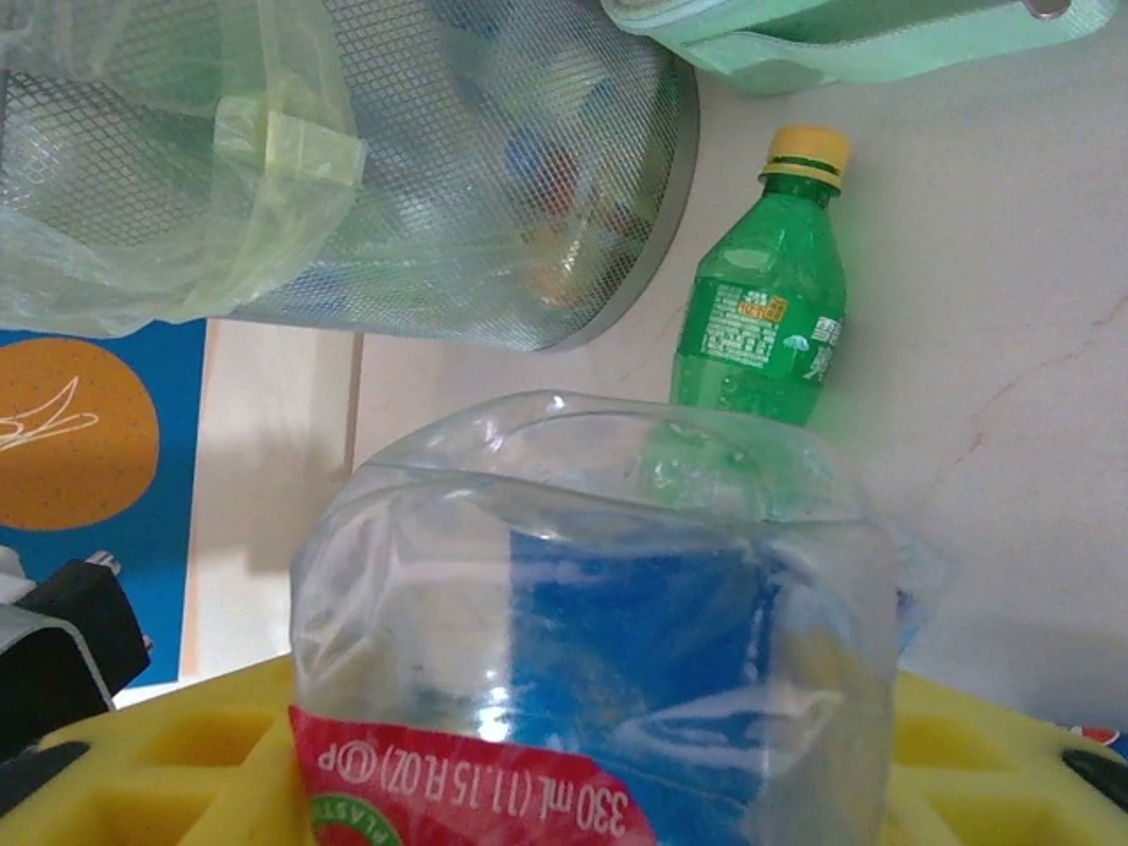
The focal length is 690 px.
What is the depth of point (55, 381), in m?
0.570
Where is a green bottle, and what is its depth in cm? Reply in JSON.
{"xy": [765, 309], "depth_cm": 25.3}
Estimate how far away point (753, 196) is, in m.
0.327
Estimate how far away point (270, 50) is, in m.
0.210
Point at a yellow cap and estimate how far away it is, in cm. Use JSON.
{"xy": [804, 150], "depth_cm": 25.9}
